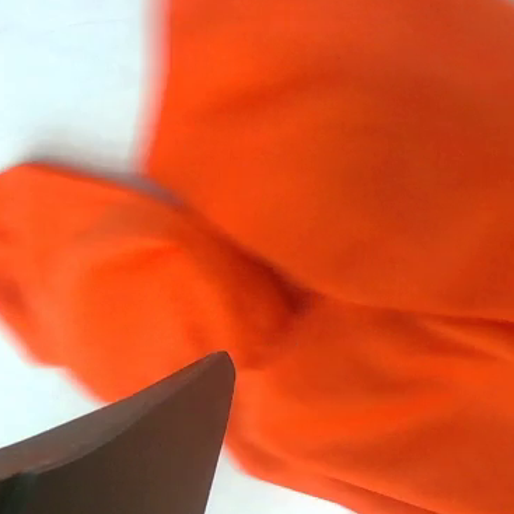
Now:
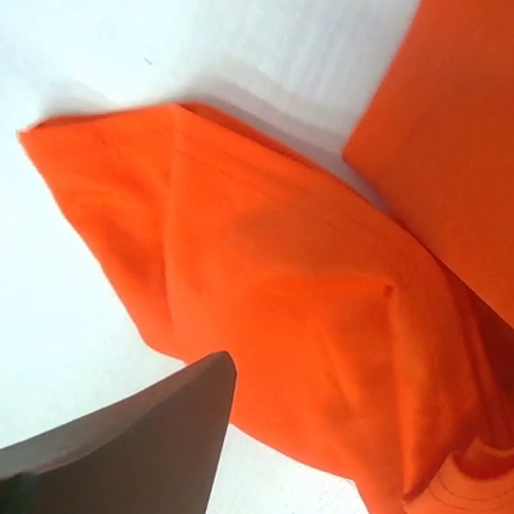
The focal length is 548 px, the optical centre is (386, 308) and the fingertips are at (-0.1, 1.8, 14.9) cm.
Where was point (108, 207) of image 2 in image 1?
out of view
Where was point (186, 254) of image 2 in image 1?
[47, 276]
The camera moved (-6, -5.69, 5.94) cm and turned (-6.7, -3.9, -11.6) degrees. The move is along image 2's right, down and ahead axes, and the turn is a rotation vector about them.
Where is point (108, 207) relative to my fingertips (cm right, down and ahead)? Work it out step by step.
In image 1: out of view, so can't triangulate
Estimated depth ~ 22.5 cm
Right of the camera = (x - centre x) * depth / focal length = (108 - 386) * 22.5 / 548 = -11.4 cm
Down from the camera = (y - centre y) * depth / focal length = (207 - 308) * 22.5 / 548 = -4.1 cm
Offset = (right, down, depth) - fingertips = (-11.4, -4.1, 22.5) - (-0.1, 1.8, 14.9) = (-11.3, -5.9, 7.6) cm
If I closed now, would that point be between the fingertips? no
